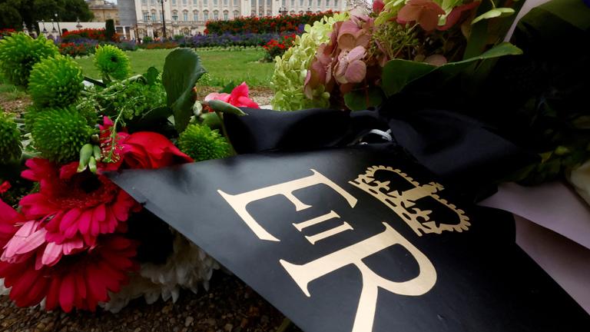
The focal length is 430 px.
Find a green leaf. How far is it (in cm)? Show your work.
Location: (442, 73)
Edge pixels: (382, 81), (520, 50)
Apparent span = √((520 − 382)² + (81 − 50)²) = 141 px
True span ≈ 8.2 cm
Distance = focal length × true span / apparent span = 430 × 8.2 / 141 = 25.0 cm
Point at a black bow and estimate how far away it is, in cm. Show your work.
Location: (409, 131)
Edge pixels: (224, 120), (535, 159)
Apparent span = √((535 − 224)² + (159 − 120)²) = 313 px
True span ≈ 18.6 cm
Distance = focal length × true span / apparent span = 430 × 18.6 / 313 = 25.6 cm
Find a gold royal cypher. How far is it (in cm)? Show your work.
Location: (358, 248)
Edge pixels: (217, 190), (436, 273)
Apparent span = √((436 − 217)² + (273 − 190)²) = 234 px
True span ≈ 10.9 cm
Distance = focal length × true span / apparent span = 430 × 10.9 / 234 = 20.0 cm
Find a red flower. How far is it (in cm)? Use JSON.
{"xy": [44, 272], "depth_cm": 28.0}
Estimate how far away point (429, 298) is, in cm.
17.9
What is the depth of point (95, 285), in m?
0.282
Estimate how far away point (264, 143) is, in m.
0.283
